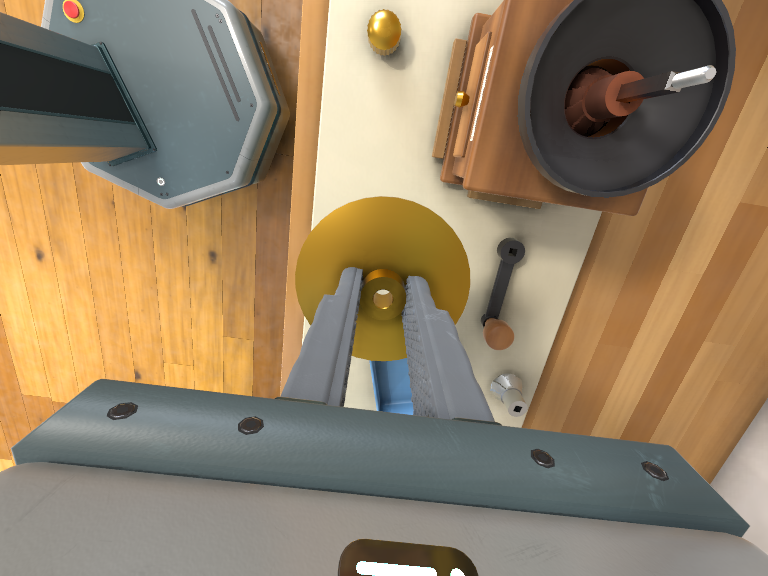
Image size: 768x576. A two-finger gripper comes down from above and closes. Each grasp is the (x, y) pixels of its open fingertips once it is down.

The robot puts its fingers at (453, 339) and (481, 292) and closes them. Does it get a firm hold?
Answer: No

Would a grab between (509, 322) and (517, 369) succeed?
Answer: No

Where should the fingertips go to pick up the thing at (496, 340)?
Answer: [[471, 336], [513, 313]]

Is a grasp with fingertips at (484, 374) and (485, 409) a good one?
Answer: No

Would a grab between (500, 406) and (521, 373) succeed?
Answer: Yes

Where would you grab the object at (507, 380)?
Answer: [[505, 412], [509, 365]]

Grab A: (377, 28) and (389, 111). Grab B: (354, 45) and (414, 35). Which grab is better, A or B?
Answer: B

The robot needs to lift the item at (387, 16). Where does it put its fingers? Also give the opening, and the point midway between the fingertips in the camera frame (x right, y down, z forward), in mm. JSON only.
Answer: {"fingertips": [[354, 34], [412, 36]], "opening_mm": 47, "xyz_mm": [0, -205, 286]}

